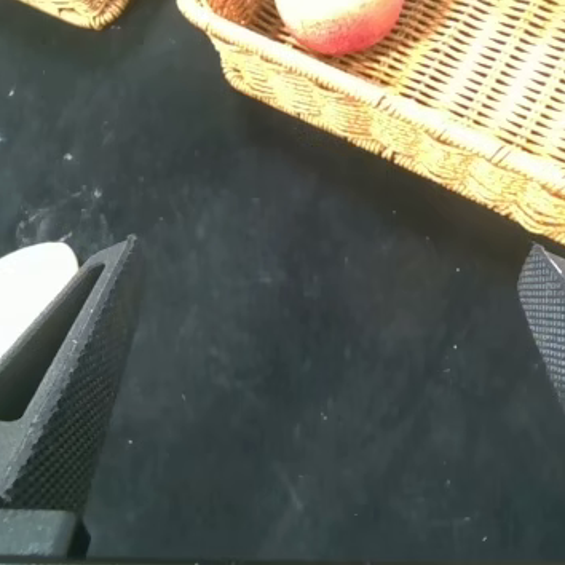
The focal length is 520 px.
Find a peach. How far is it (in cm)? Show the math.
Location: (337, 23)
Edges: (286, 24), (395, 24)
Size in pixels = 395 - 286 = 109 px
Real size ≈ 5.8 cm
Distance from the camera = focal length * real size / size in pixels = 520 * 5.8 / 109 = 27.7 cm
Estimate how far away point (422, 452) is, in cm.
25.8
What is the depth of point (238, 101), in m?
0.324
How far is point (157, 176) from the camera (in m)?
0.329
